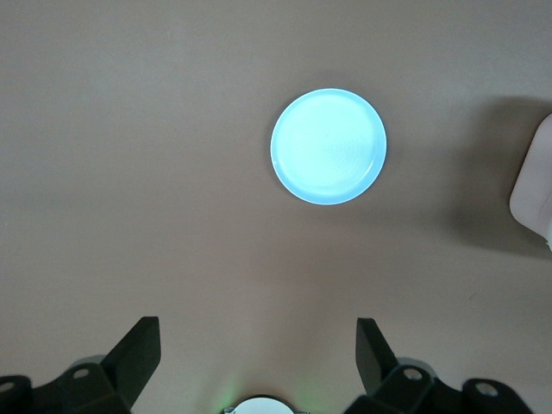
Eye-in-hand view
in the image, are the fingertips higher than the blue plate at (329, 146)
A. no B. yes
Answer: A
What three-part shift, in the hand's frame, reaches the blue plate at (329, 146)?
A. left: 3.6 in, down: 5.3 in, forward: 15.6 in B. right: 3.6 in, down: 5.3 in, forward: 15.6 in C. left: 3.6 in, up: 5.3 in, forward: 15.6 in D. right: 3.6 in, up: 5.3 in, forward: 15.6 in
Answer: D
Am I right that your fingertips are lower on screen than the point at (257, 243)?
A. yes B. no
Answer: A
